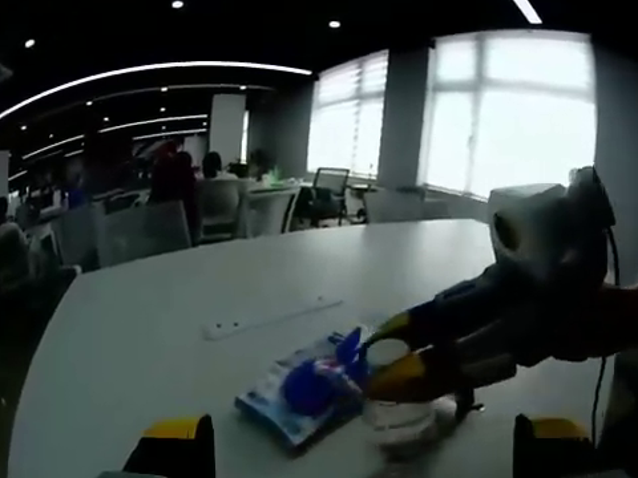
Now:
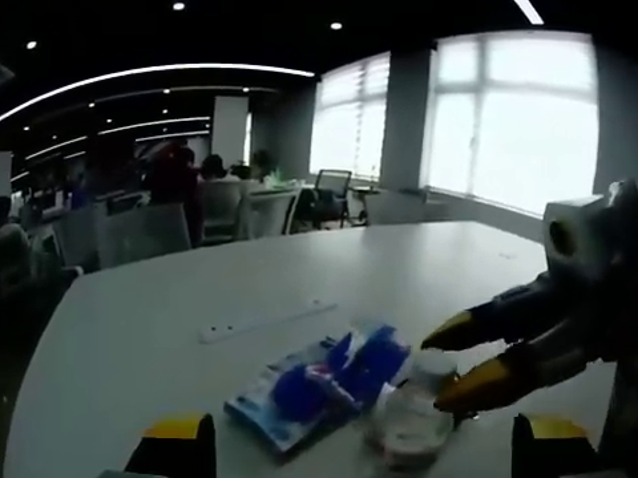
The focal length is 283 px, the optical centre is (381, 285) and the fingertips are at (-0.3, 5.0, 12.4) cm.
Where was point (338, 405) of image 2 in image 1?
[347, 399]
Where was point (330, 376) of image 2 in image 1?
[340, 369]
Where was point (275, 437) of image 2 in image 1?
[288, 431]
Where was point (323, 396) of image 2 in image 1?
[332, 390]
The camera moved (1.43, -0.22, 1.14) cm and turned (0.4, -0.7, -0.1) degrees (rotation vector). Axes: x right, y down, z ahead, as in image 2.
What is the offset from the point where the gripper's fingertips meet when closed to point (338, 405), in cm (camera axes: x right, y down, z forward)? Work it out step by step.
In image 1: (347, 399)
Lens distortion: too large to triangulate
Depth by eye ≈ 34.9 cm
Right of the camera ≈ -5.7 cm
Down from the camera ≈ 15.9 cm
Offset = (right, down, depth) - fingertips = (-5.7, 15.9, 34.9) - (-0.3, 5.0, 12.4) = (-5.4, 10.9, 22.5) cm
Between the fingers? no
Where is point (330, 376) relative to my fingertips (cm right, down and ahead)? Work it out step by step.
In image 1: (340, 369)
Lens distortion: too large to triangulate
Depth by eye ≈ 37.0 cm
Right of the camera ≈ -7.0 cm
Down from the camera ≈ 12.4 cm
Offset = (right, down, depth) - fingertips = (-7.0, 12.4, 37.0) - (-0.3, 5.0, 12.4) = (-6.7, 7.4, 24.6) cm
Between the fingers? no
